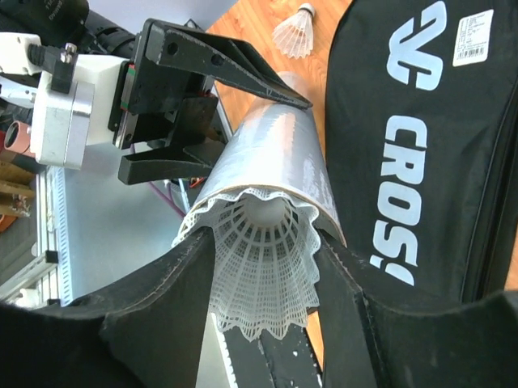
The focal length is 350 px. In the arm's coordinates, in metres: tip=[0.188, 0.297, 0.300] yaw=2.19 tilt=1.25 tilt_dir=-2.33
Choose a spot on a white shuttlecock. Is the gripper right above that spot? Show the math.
White shuttlecock: at (263, 275)
Going straight down, the gripper lands at: (278, 241)
Gap right in the image ≈ -0.004 m
Gap up in the image ≈ -0.016 m
Image right, in the arm's axes = (cos(yaw), sin(yaw)) = (cos(2.19), sin(2.19)) = (-0.580, 0.814)
Image up, in the arm's axes = (-sin(yaw), cos(yaw)) = (-0.814, -0.580)
Move = gap right × image right + gap up × image up = -0.004 × (-0.580, 0.814) + (-0.016) × (-0.814, -0.580) = (0.015, 0.006) m
New position = tip + move = (0.188, 0.297) + (0.015, 0.006) = (0.203, 0.303) m
Length of the move = √(0.015² + 0.006²) = 0.016 m
Lined up (within 0.02 m)? 0.016 < 0.02, so yes
